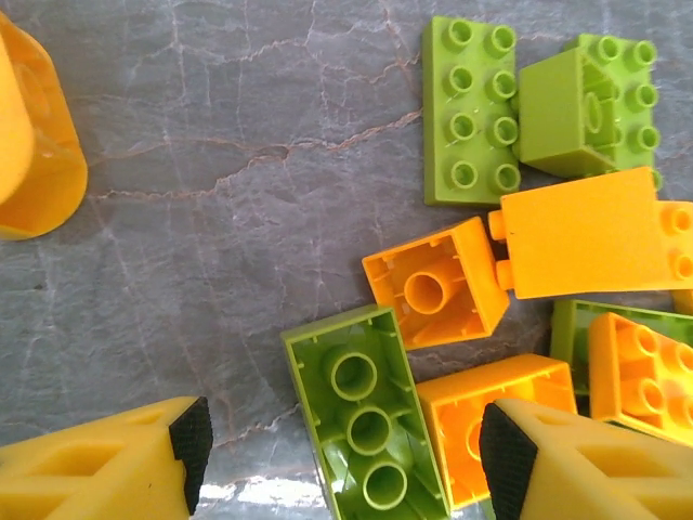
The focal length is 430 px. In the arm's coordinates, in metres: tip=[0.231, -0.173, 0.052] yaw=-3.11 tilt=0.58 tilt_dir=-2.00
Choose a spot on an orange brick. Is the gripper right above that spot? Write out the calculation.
Orange brick: at (436, 278)
Where the gripper would land: (319, 389)
Gap right in the picture ≈ 0.033 m
Gap up in the picture ≈ 0.031 m
Picture right, in the arm's axes = (cos(yaw), sin(yaw)) = (cos(-3.11), sin(-3.11)) = (-1.000, -0.032)
Picture up, in the arm's axes = (-sin(yaw), cos(yaw)) = (0.032, -1.000)
Move = gap right · picture right + gap up · picture up = 0.033 · (-1.000, -0.032) + 0.031 · (0.032, -1.000) = (-0.032, -0.032) m
Target = tip + move = (0.231, -0.173) + (-0.032, -0.032) = (0.199, -0.205) m
Distance to move = √((-0.032)² + (-0.032)²) = 0.045 m
Lined up (within 0.02 m)? 0.045 ≥ 0.02, so no
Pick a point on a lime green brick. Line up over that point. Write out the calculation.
Lime green brick: at (566, 91)
Where the gripper would land: (319, 389)
Gap right in the picture ≈ 0.074 m
Gap up in the picture ≈ 0.088 m
Picture right, in the arm's axes = (cos(yaw), sin(yaw)) = (cos(-3.11), sin(-3.11)) = (-1.000, -0.032)
Picture up, in the arm's axes = (-sin(yaw), cos(yaw)) = (0.032, -1.000)
Move = gap right · picture right + gap up · picture up = 0.074 · (-1.000, -0.032) + 0.088 · (0.032, -1.000) = (-0.071, -0.090) m
Target = tip + move = (0.231, -0.173) + (-0.071, -0.090) = (0.160, -0.263) m
Distance to move = √((-0.071)² + (-0.090)²) = 0.115 m
Already lined up (within 0.02 m)? 0.115 ≥ 0.02, so no
